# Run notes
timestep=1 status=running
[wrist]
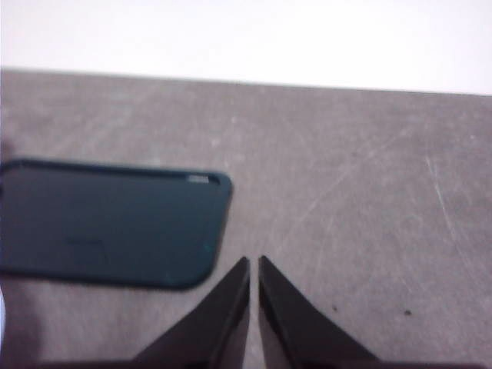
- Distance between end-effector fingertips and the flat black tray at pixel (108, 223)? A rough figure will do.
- 0.24m
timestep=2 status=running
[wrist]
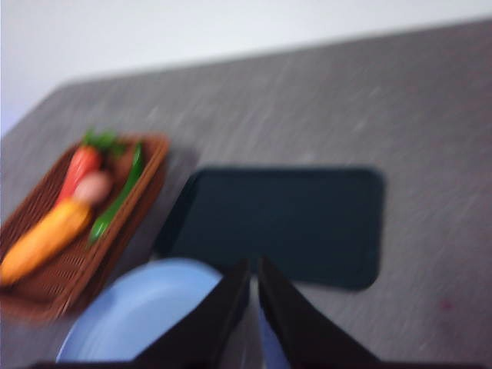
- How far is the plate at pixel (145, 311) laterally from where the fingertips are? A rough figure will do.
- 0.12m to the left
